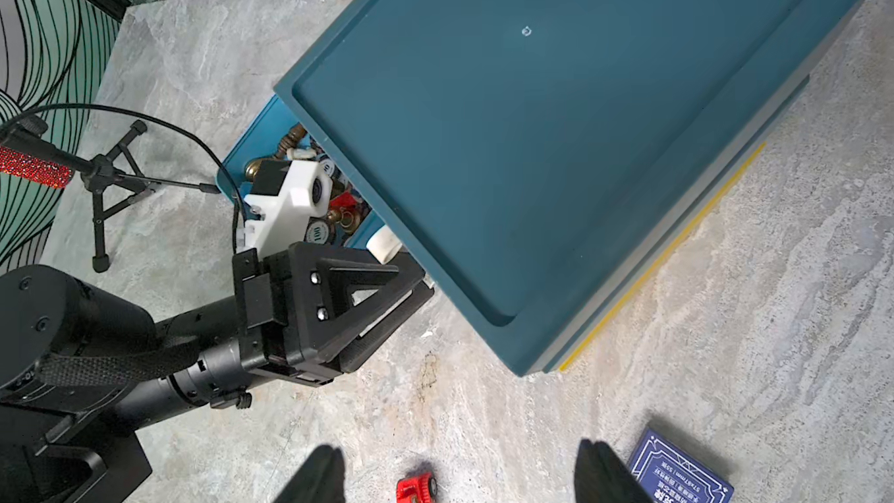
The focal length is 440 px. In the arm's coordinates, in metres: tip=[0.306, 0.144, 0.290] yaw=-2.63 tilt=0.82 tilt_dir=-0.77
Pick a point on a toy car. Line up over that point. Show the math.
Toy car: at (416, 489)
Where the gripper would land: (554, 398)
Error right in the image ≈ -0.113 m
Error up in the image ≈ -0.066 m
Image right, in the arm's axes = (cos(yaw), sin(yaw)) = (cos(-2.63), sin(-2.63)) = (-0.872, -0.490)
Image up, in the arm's axes = (-sin(yaw), cos(yaw)) = (0.490, -0.872)
Move = error right × image right + error up × image up = -0.113 × (-0.872, -0.490) + (-0.066) × (0.490, -0.872) = (0.066, 0.113) m
New position = tip + move = (0.306, 0.144) + (0.066, 0.113) = (0.372, 0.257) m
Length of the move = √(0.066² + 0.113²) = 0.131 m
Lined up to begin with (within 0.02 m)? 0.131 ≥ 0.02, so no
